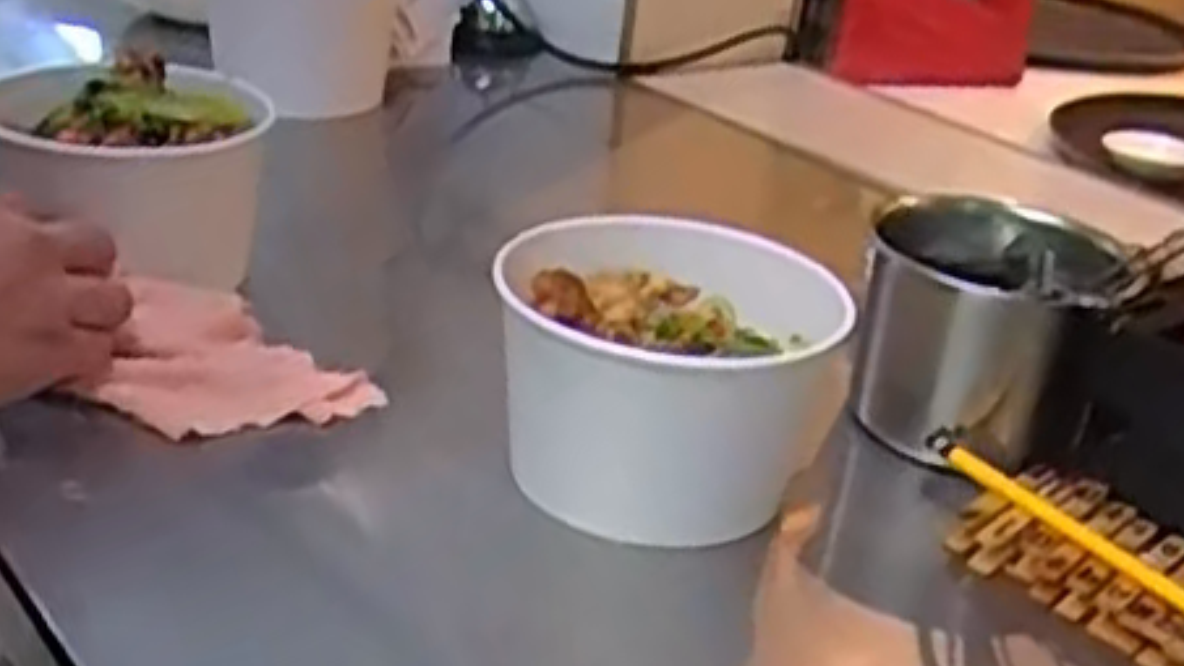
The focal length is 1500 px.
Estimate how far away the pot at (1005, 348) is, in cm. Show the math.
Opposite edges: (868, 256), (1126, 254)
Physical span ~ 10.9 cm
Span in pixels = sqrt((1126 - 868)**2 + (256 - 254)**2) = 258 px
Depth = focal length * physical span / span in pixels = 1500 * 10.9 / 258 = 63.4 cm
